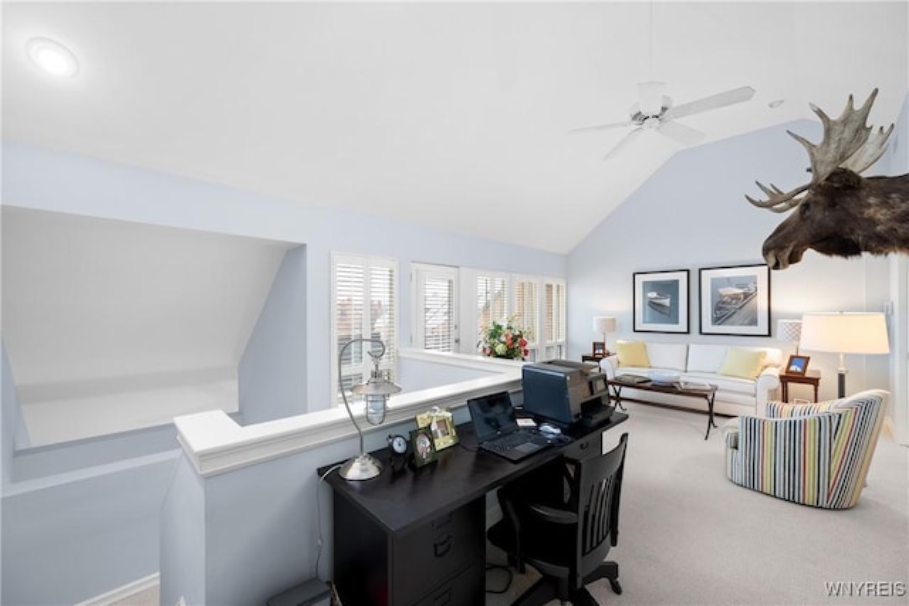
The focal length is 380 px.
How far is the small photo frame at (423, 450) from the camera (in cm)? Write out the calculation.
Edges: (421, 427), (425, 466)
True size: about 16.4 cm
Size in pixels = sqrt((425 - 421)^2 + (466 - 427)^2) = 39 px
Depth = focal length * true size / size in pixels = 380 * 16.4 / 39 = 159.8 cm
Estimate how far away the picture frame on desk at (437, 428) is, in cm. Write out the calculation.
Edges: (431, 408), (450, 447)
True size: about 20.1 cm
Size in pixels = sqrt((450 - 431)^2 + (447 - 408)^2) = 43 px
Depth = focal length * true size / size in pixels = 380 * 20.1 / 43 = 177.6 cm
